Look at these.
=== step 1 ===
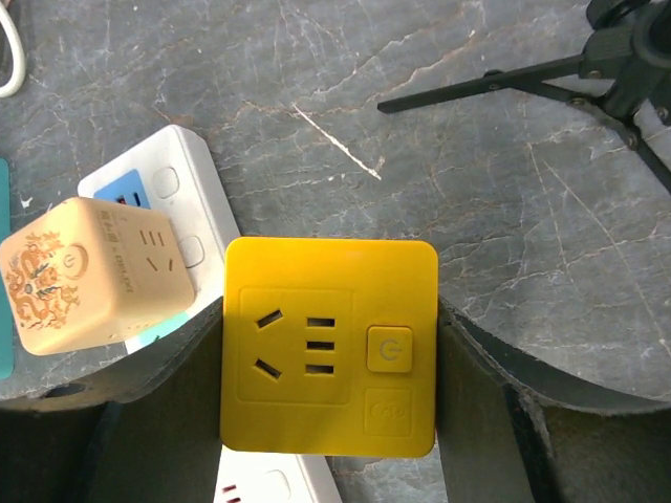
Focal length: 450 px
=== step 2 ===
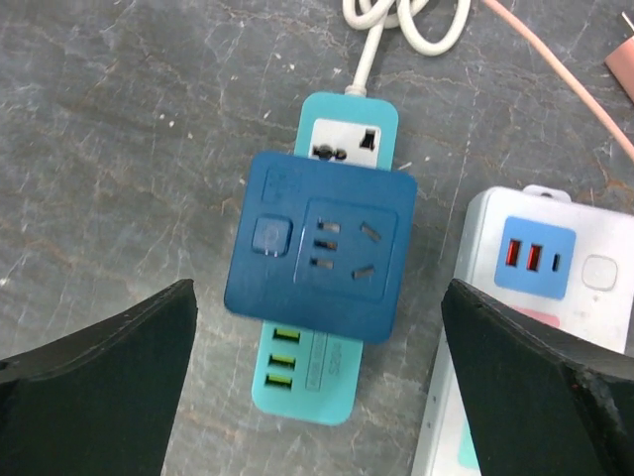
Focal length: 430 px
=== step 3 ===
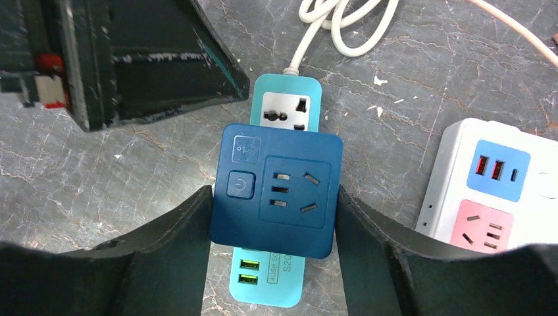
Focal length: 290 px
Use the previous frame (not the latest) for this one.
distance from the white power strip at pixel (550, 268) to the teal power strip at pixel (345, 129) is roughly 4.6 in
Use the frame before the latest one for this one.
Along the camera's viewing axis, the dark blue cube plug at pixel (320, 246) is 5.8 in out.
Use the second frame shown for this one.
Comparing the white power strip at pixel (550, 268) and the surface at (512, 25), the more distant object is the surface at (512, 25).
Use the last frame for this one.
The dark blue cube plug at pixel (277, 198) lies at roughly 5.2 in from the camera.
